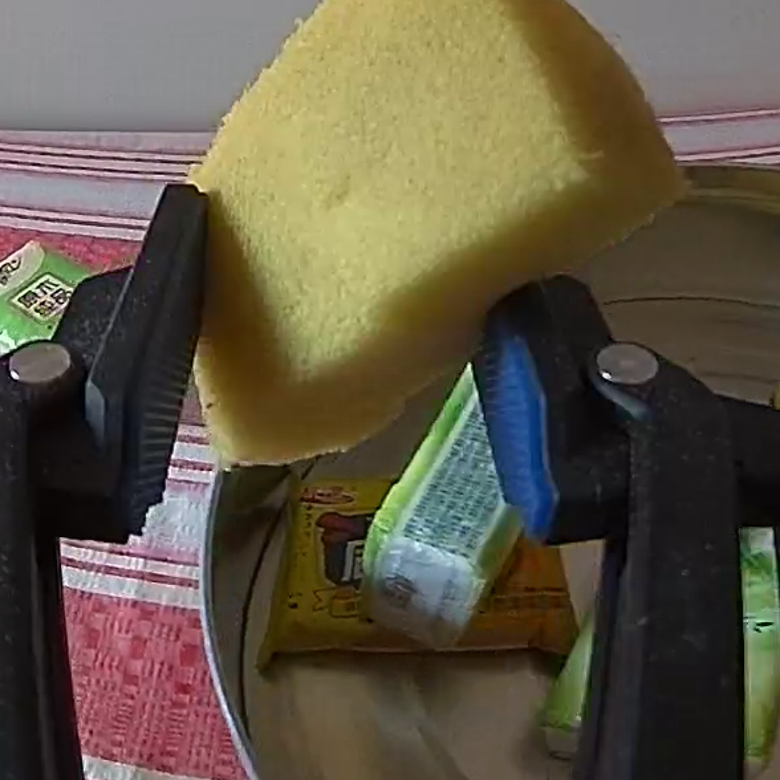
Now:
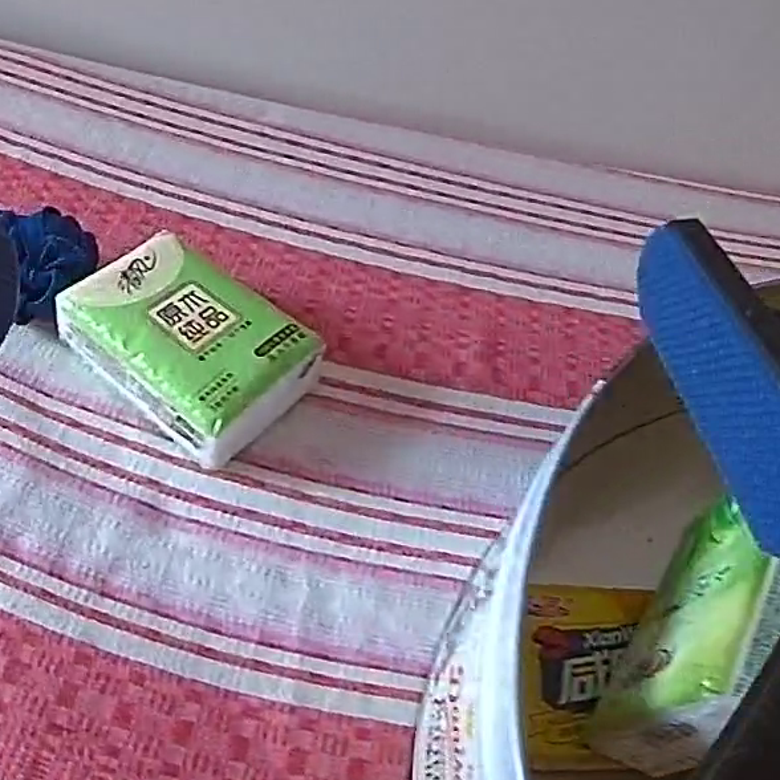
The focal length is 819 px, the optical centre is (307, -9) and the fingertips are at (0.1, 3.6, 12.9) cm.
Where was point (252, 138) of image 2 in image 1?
[130, 164]
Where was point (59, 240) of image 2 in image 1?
out of view
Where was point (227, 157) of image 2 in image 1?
[106, 182]
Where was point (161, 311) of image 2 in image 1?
[21, 297]
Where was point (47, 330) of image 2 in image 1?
out of view
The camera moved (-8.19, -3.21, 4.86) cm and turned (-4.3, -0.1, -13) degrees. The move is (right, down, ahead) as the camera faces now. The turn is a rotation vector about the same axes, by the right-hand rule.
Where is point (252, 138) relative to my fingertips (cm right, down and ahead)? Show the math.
Same point in image 1: (130, 164)
Lens distortion: small
With the camera's turn undone = (130, 164) rotated by (4.3, 0.1, 13) degrees = (106, 58)
Disparity in x = 106 - 252 = -146 px
Pixels from centre = 106 - 307 = -201 px
Depth = (focal length * move right - pixels from centre * move ahead) / disparity = (819 * (-8.19) - (-201) * 4.86) / (-146) = (-6707.61 - (-976.86)) / (-146) = -5730.75 / (-146) = 39.3 cm
Right of the camera ≈ -2.6 cm
Down from the camera ≈ 7.2 cm
Offset = (right, down, depth) - fingertips = (-2.6, 7.2, 39.3) - (0.1, 3.6, 12.9) = (-2.7, 3.6, 26.4) cm
Between the fingers? no
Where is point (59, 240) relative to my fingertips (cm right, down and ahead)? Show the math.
Same point in image 1: out of view, so can't triangulate
Depth ≈ 26.1 cm
Right of the camera ≈ -8.5 cm
Down from the camera ≈ 8.5 cm
Offset = (right, down, depth) - fingertips = (-8.5, 8.5, 26.1) - (0.1, 3.6, 12.9) = (-8.6, 4.9, 13.2) cm
Between the fingers? no
